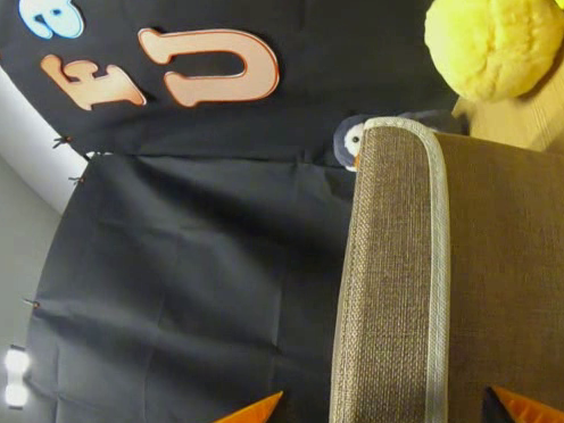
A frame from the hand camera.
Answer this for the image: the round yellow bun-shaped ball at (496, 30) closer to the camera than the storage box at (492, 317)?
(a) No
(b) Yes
a

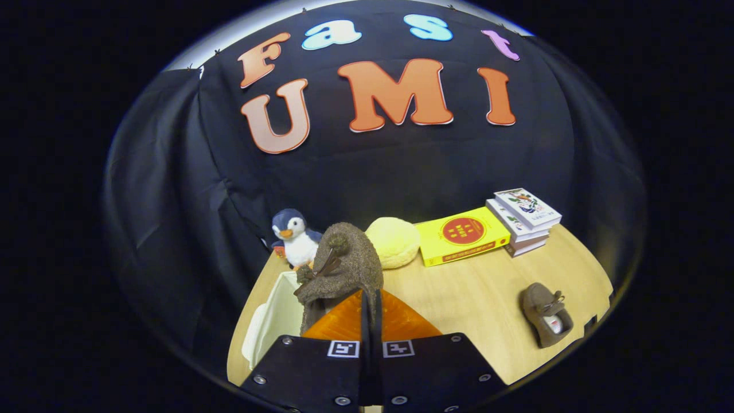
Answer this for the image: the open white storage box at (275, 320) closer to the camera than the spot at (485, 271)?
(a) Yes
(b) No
a

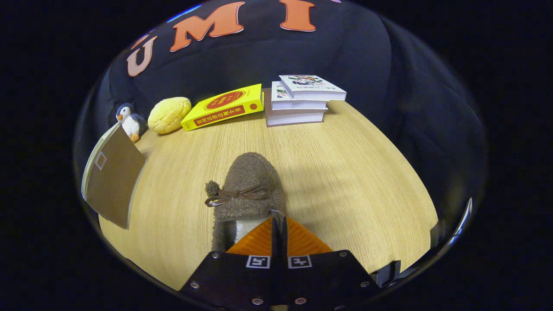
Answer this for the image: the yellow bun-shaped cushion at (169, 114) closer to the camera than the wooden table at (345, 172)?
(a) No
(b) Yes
a

